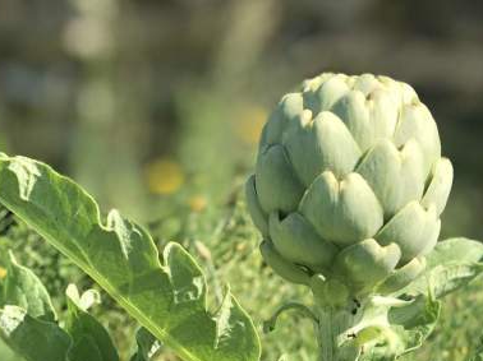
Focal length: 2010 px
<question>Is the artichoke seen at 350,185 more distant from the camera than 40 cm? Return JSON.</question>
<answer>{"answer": true}</answer>
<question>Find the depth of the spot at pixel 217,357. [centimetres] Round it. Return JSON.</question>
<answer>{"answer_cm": 94}</answer>
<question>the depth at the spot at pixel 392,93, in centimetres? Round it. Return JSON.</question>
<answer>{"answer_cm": 93}</answer>
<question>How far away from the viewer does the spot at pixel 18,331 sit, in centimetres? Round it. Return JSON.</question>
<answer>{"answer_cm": 96}</answer>
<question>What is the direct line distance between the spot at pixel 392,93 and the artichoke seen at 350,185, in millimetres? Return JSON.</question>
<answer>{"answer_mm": 53}</answer>
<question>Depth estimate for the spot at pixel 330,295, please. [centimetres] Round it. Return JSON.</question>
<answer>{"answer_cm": 95}</answer>
